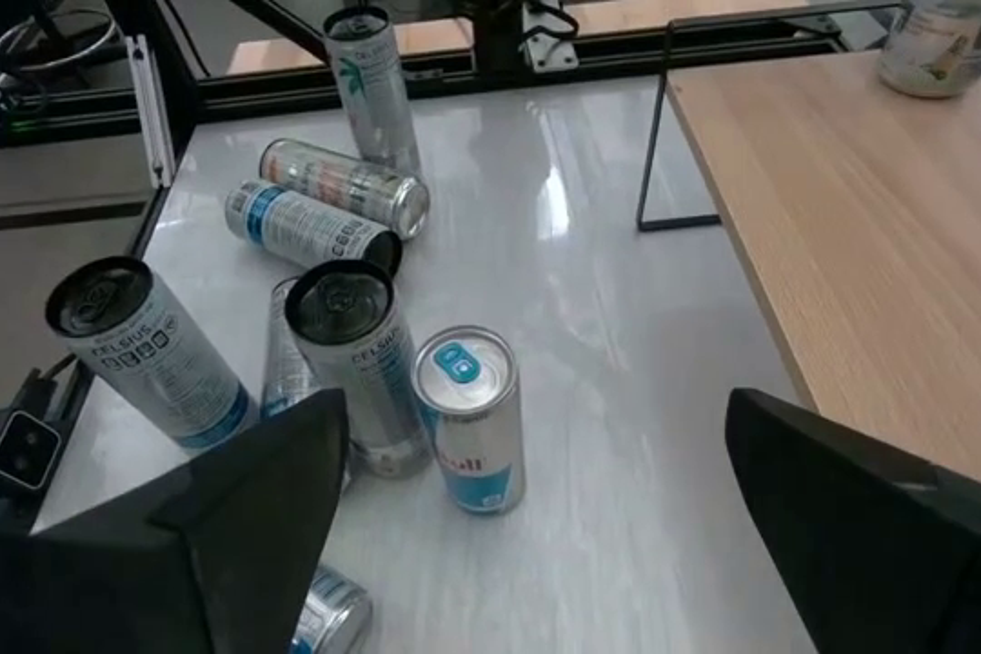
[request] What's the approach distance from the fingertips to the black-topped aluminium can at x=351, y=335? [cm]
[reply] About 16.0 centimeters.
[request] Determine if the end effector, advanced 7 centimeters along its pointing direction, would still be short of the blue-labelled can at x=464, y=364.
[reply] Yes.
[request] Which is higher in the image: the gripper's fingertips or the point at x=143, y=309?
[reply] The point at x=143, y=309.
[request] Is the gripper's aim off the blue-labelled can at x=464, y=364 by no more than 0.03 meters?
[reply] No.
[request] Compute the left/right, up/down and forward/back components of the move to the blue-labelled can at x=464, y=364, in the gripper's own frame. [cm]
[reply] 2.1 centimeters to the left, then 6.3 centimeters down, then 16.6 centimeters forward.
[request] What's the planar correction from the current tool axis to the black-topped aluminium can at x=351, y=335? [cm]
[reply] 7.3 centimeters to the left, then 4.6 centimeters down.
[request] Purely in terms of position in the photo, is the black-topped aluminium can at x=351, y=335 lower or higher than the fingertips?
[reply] Higher.
